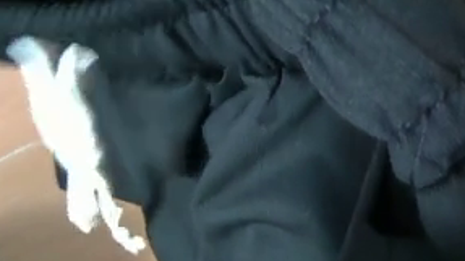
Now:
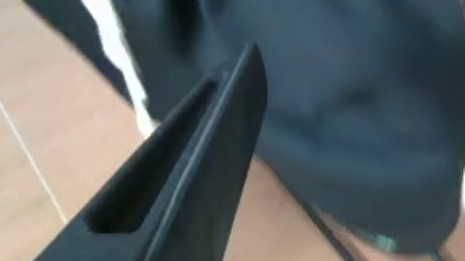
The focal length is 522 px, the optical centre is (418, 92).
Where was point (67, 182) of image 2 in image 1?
out of view
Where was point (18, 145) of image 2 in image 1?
out of view
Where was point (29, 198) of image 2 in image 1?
out of view
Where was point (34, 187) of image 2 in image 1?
out of view
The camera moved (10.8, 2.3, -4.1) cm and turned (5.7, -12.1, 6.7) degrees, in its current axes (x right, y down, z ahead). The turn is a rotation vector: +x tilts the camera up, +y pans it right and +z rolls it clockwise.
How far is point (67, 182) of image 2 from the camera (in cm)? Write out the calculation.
Same point in image 1: out of view, so can't triangulate
Estimated depth: about 118.6 cm
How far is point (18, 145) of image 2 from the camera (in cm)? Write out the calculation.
Same point in image 1: out of view, so can't triangulate
Estimated depth: about 121.4 cm
